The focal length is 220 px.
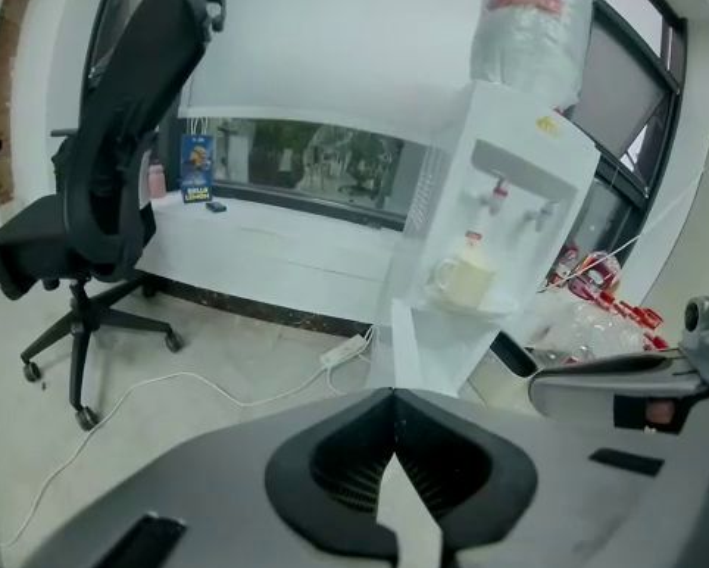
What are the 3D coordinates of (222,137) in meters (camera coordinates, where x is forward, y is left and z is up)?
(0.960, 0.693, 0.729)

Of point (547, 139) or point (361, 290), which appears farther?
point (361, 290)

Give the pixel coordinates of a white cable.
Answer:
(211, 383)

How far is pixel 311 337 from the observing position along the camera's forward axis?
85.5cm

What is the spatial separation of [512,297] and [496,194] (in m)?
0.264

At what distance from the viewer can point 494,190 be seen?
0.991ft

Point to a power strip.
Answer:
[343, 349]

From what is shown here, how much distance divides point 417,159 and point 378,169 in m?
0.179

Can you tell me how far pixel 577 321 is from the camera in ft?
2.185

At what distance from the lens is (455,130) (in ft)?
0.997

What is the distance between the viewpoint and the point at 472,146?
0.924 ft

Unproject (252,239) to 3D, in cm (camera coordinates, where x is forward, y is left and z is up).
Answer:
(71.7, 34.0, 14.6)

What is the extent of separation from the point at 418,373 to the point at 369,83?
3.297ft

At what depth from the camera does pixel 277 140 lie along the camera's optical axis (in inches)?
37.48

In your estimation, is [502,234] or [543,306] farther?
[543,306]

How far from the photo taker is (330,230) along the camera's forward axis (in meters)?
0.810

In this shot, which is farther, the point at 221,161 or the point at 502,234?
the point at 221,161

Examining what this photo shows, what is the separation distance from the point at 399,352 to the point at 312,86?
40.13 inches

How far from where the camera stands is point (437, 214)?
346 mm
